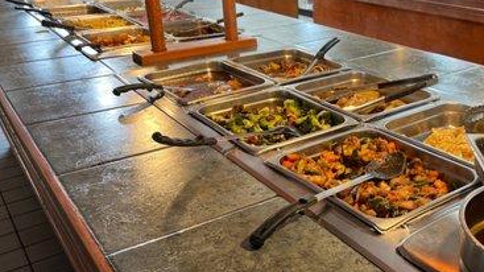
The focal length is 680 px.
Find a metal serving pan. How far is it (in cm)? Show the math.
Pixel: (406, 147)
Edge pixels: (269, 160), (472, 186)
Size in pixels = √((472 - 269)² + (186 - 160)²) = 205 px
Actual size ≈ 36.9 cm
Distance from the camera = focal length · actual size / size in pixels = 680 · 36.9 / 205 = 122.4 cm
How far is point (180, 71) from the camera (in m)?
1.826
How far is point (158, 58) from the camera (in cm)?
188.2
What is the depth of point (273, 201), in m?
1.128
